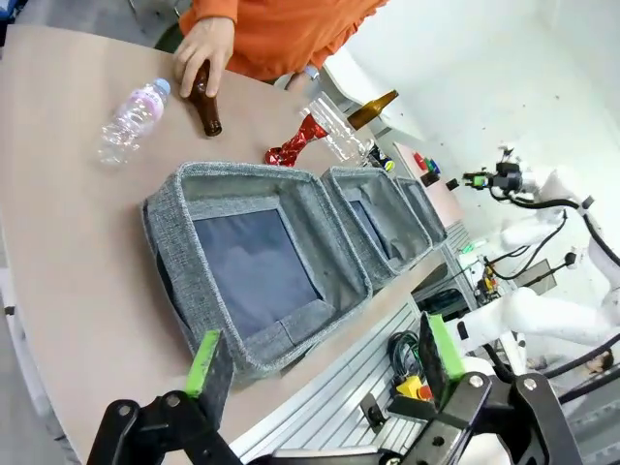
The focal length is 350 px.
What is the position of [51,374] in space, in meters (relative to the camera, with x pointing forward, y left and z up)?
(0.220, 0.215, -0.113)

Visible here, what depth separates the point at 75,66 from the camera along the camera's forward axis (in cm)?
36.5

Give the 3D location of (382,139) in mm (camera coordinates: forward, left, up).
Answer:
(2233, -476, 656)

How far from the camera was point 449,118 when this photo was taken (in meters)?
3.170

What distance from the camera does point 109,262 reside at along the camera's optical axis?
315mm

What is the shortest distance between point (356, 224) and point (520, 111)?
317.4cm

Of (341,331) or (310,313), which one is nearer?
(310,313)

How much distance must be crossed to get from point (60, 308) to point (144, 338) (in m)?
0.089

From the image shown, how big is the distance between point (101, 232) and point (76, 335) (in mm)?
114

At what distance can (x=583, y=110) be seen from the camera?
7.997 ft

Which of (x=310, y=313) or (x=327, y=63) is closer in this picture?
(x=310, y=313)

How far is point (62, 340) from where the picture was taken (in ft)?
0.794

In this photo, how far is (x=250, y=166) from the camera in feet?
1.374

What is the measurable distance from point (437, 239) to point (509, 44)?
301.1 centimetres

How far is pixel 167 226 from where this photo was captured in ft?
1.041

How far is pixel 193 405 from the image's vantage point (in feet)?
0.303

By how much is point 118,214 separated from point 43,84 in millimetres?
207

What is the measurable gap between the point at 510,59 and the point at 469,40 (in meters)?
0.503

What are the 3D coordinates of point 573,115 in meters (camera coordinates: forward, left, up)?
(2.508, -2.479, 1.155)

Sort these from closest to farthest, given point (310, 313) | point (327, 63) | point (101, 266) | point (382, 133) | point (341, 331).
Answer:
point (101, 266)
point (310, 313)
point (341, 331)
point (327, 63)
point (382, 133)

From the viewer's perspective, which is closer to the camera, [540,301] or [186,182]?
[186,182]

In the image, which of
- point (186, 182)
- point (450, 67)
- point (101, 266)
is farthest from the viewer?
point (450, 67)

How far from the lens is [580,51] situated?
2.330 m
